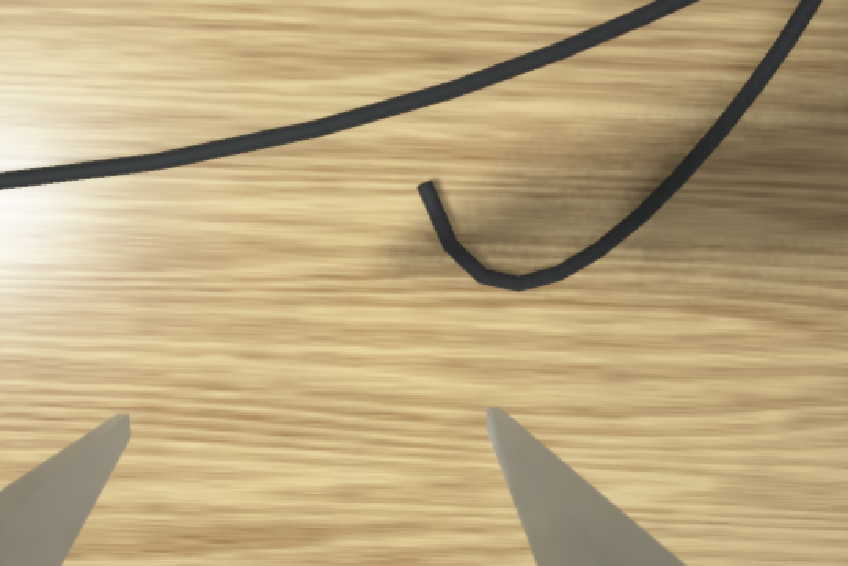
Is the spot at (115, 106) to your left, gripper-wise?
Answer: yes
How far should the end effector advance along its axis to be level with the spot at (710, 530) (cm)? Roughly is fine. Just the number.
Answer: 11
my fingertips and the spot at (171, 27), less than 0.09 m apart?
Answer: no
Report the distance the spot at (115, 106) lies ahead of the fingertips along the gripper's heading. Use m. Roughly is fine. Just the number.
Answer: 0.10
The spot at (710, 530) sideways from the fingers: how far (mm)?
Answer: right 166
